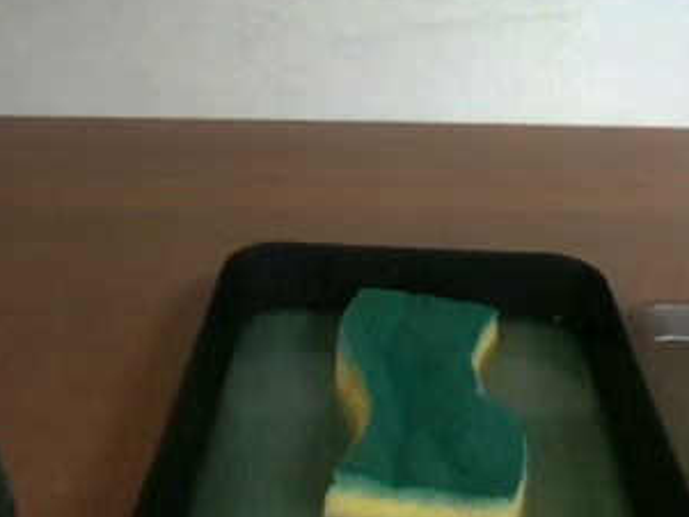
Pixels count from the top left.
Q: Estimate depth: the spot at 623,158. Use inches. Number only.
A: 22.3
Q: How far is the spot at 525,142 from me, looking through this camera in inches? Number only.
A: 23.2
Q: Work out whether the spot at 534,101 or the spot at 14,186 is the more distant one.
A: spot at 534,101
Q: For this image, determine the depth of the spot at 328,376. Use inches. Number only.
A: 13.8
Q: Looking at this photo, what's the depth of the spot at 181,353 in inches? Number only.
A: 14.6
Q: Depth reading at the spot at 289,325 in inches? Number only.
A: 15.0
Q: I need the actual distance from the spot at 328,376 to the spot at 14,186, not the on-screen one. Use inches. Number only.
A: 11.6
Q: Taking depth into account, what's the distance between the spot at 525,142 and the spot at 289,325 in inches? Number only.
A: 11.8
